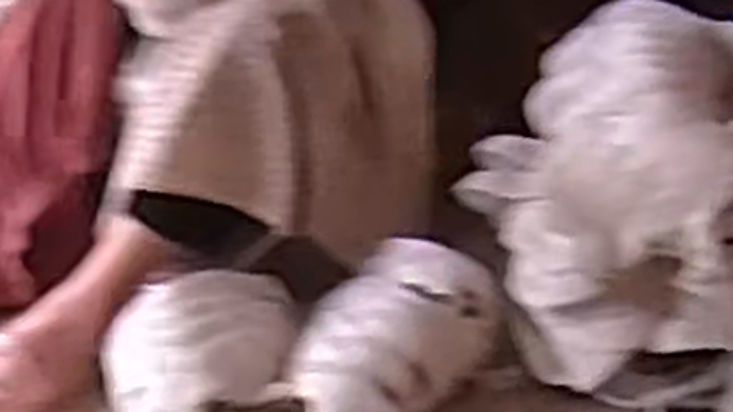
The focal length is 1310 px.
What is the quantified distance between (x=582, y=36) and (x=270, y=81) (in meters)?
0.348

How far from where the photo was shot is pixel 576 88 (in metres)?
1.374

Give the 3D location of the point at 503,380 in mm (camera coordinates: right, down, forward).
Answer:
(145, 185, 1375)

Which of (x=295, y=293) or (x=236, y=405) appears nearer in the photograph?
(x=236, y=405)

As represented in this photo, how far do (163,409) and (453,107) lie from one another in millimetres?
661

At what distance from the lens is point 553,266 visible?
4.400 ft

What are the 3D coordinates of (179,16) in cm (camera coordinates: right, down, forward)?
(-19.8, -20.1, 140.4)

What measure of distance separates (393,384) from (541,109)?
0.344 m

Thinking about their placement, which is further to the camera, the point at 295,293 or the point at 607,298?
the point at 295,293

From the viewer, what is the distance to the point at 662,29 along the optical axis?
1.387 metres

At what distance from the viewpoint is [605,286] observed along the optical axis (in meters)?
1.293

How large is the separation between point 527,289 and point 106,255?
1.446 feet

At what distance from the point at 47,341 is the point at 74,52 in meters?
0.320

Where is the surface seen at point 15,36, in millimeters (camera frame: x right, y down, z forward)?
(-381, -184, 1450)

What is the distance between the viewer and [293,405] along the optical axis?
127.4 cm

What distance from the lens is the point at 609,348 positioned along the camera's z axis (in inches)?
51.62

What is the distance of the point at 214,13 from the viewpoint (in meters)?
1.388

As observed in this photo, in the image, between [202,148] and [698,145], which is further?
[202,148]

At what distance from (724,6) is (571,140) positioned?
0.795 meters

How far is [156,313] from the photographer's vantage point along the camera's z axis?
1.359m

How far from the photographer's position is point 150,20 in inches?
55.79
